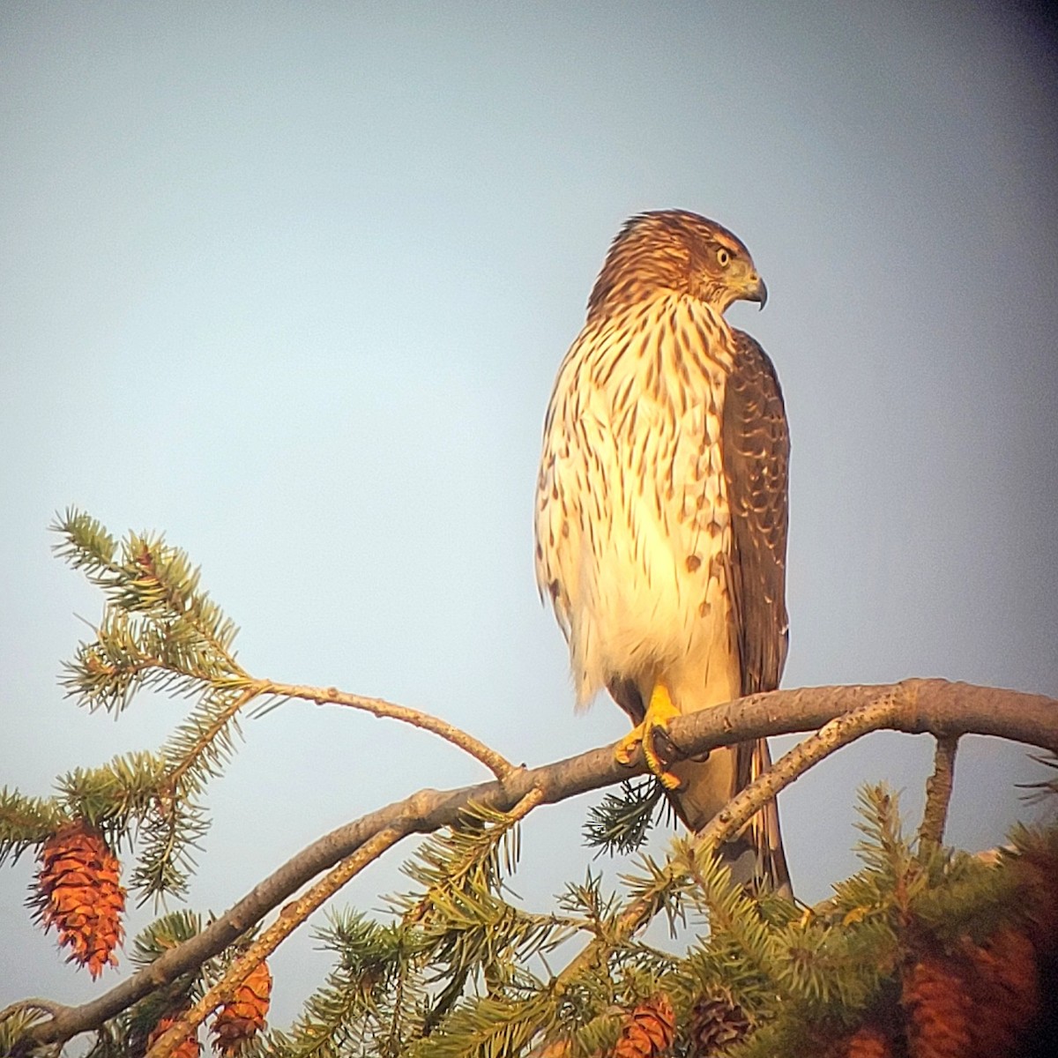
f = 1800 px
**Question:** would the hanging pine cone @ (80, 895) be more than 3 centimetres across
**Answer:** yes

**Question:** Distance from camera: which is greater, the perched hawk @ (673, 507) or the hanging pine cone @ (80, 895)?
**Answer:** the perched hawk

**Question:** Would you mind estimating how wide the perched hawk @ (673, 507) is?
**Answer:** 15.6 centimetres

